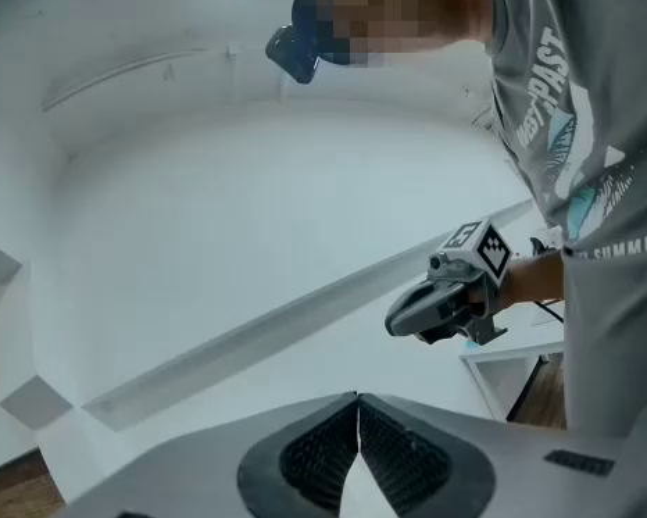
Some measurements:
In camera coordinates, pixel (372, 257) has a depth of 98 cm.
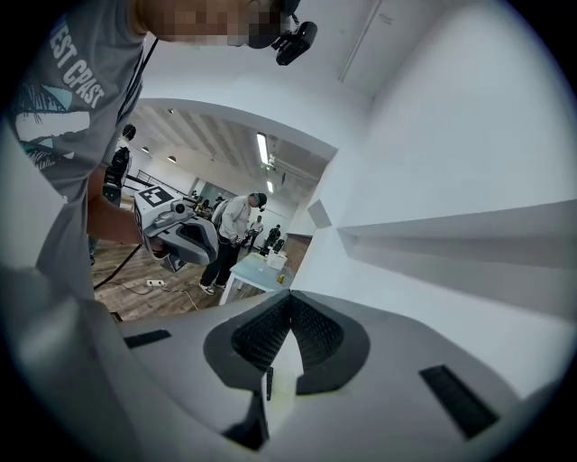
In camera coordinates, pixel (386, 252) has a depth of 56 cm.
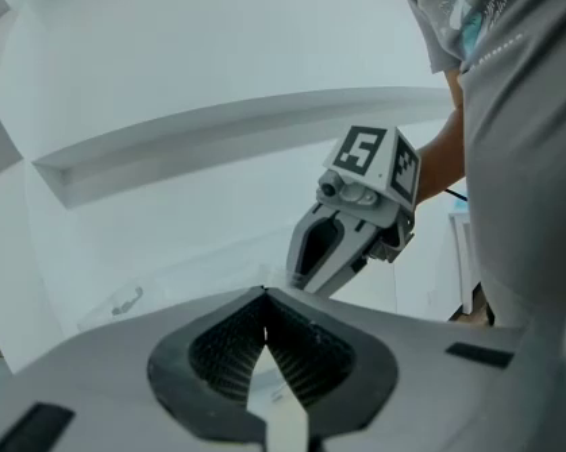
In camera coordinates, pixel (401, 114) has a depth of 93 cm.
